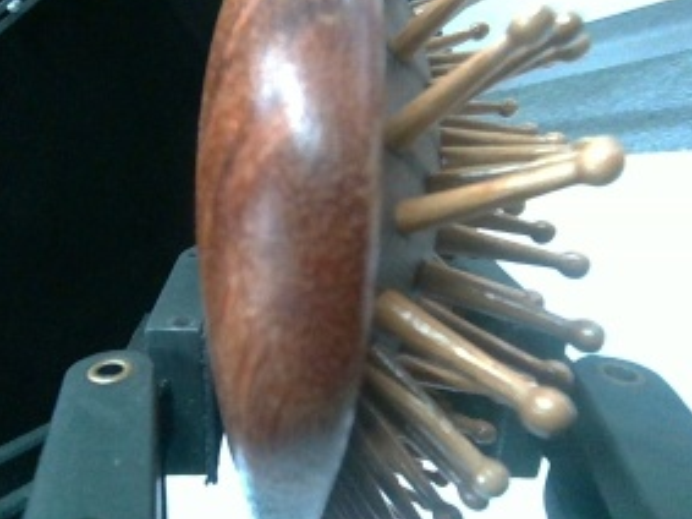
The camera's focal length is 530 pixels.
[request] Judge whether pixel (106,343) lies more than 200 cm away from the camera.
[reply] no
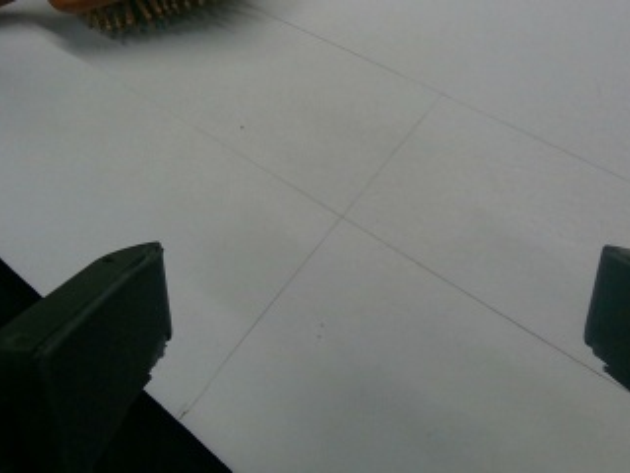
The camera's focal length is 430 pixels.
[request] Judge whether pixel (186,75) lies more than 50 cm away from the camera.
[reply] no
